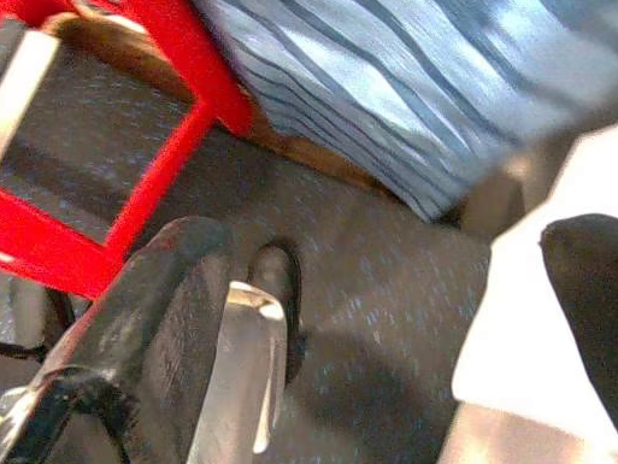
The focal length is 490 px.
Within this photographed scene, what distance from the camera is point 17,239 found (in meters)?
0.374

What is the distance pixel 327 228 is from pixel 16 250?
0.353m

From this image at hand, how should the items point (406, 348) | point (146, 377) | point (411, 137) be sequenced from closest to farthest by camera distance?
1. point (146, 377)
2. point (411, 137)
3. point (406, 348)

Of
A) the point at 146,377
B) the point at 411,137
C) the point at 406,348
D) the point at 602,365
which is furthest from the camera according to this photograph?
the point at 406,348

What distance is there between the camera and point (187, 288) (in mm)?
74

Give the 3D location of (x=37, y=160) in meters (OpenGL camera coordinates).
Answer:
(-0.344, 0.090, -0.619)

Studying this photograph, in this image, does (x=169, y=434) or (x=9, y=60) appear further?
(x=9, y=60)

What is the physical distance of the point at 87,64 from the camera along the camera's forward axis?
2.081 feet

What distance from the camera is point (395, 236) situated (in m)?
0.620

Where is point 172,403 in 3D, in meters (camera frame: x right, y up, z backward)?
(-0.019, -0.024, -0.068)

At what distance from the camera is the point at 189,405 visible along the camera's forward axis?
7.5cm

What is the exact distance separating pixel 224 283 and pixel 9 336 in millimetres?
628

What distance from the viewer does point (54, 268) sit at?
419 millimetres

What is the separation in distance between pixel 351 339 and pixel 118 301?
0.566 m

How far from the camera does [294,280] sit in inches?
23.74

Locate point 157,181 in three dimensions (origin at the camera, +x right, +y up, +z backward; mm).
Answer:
(-172, 58, -553)

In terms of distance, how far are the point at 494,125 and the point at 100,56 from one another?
1.760 ft

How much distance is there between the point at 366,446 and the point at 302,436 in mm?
80

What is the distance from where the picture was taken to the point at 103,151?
62.3 cm

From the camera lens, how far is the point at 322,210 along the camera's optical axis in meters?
0.627

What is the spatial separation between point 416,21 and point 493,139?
0.105 m

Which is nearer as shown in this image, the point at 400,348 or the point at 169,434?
the point at 169,434

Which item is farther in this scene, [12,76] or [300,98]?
[12,76]
